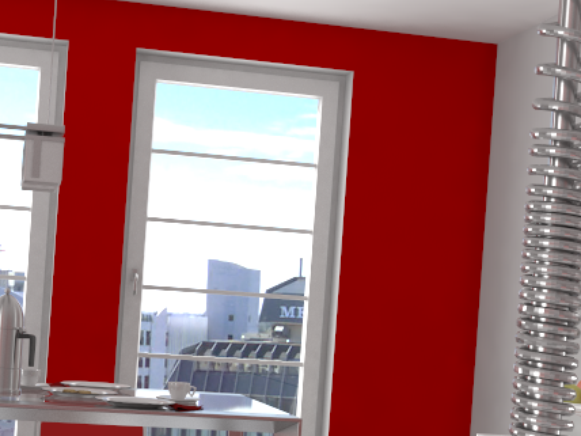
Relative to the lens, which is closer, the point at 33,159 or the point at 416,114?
the point at 33,159

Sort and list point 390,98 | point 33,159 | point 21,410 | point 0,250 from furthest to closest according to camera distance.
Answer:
point 390,98 > point 0,250 > point 33,159 > point 21,410

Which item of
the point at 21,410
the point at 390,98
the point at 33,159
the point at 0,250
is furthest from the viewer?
the point at 390,98

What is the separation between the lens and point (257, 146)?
5.62 meters

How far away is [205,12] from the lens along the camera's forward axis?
5.47 m

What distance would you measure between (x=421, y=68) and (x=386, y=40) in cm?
21

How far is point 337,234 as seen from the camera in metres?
5.64

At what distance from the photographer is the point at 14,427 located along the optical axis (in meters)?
5.27

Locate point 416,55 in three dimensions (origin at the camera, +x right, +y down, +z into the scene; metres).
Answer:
(0.58, -0.75, 5.70)

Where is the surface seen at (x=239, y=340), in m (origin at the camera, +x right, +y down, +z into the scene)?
(-0.24, 0.56, 5.54)

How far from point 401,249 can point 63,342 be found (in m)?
1.61

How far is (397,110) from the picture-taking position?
5661 mm

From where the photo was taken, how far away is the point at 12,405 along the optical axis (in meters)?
2.91

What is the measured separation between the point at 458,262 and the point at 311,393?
0.92 meters

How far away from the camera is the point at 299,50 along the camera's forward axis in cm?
557

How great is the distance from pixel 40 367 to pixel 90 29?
151 centimetres

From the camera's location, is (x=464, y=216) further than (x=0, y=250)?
Yes

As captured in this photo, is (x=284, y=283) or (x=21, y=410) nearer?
(x=21, y=410)

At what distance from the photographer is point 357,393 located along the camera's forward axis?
553 centimetres

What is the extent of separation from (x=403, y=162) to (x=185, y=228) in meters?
1.06

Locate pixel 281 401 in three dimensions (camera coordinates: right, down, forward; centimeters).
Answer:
(-4, 85, 557)

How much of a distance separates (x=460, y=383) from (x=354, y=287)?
69cm

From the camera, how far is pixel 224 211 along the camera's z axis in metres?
5.56
